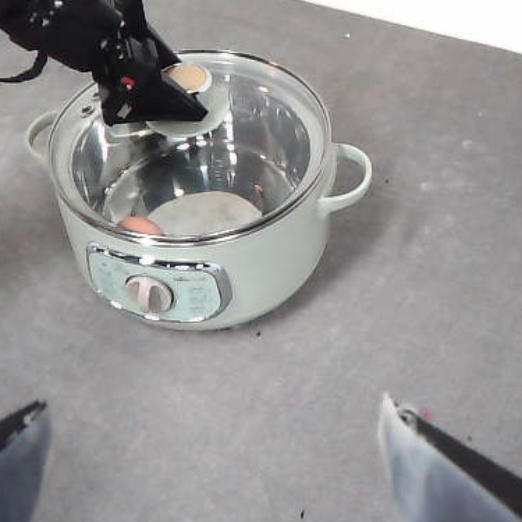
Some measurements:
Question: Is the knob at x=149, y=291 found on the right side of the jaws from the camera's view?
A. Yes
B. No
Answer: B

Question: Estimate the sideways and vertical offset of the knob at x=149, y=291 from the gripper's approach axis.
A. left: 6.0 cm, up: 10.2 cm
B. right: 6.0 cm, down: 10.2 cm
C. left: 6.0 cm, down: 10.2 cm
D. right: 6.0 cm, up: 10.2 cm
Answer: C

